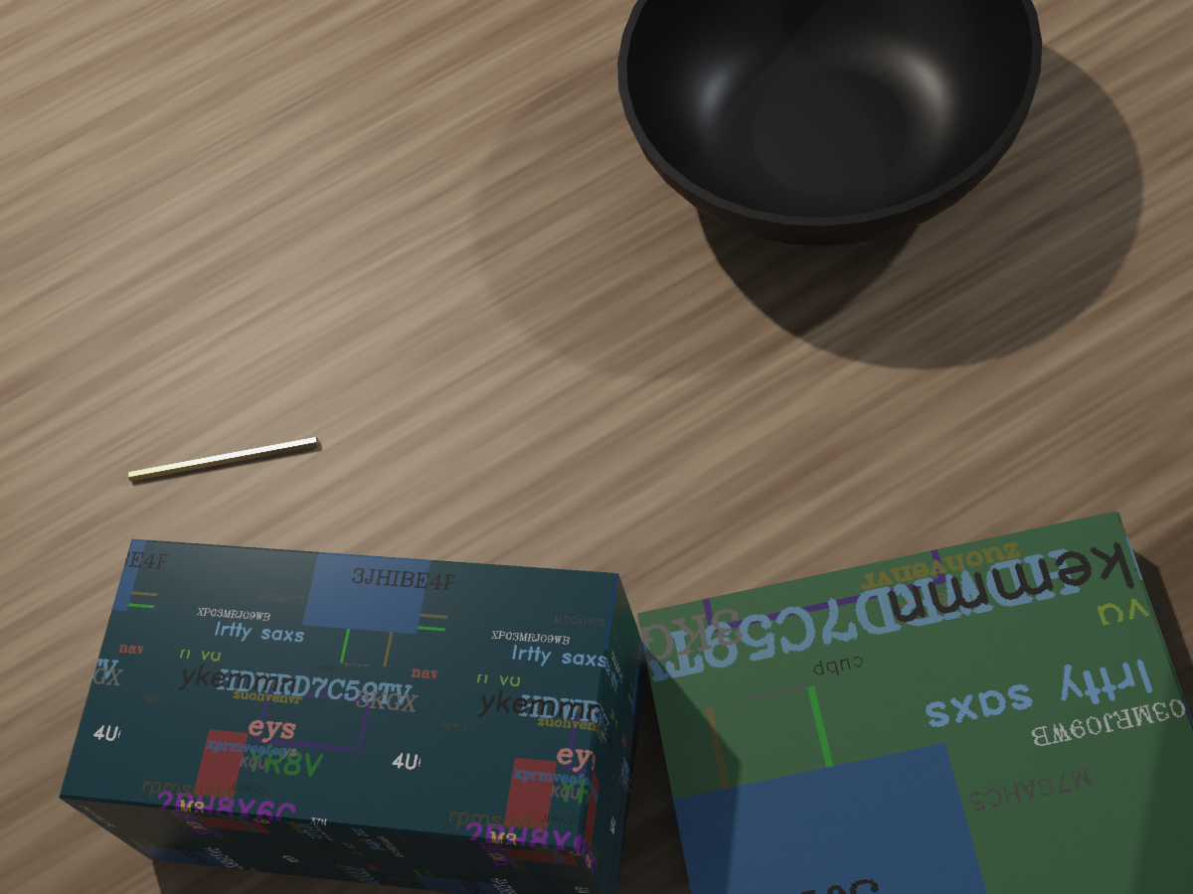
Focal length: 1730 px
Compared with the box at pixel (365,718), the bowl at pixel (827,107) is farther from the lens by 144 millimetres.
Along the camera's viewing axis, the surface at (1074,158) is 567 millimetres out.
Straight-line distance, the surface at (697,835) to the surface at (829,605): 76 millimetres.
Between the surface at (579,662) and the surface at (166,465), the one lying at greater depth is the surface at (166,465).
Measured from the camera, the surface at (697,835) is 465 millimetres away.
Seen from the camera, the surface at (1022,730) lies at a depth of 465 millimetres.
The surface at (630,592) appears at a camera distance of 519 millimetres.
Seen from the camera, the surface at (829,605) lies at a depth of 490 millimetres.
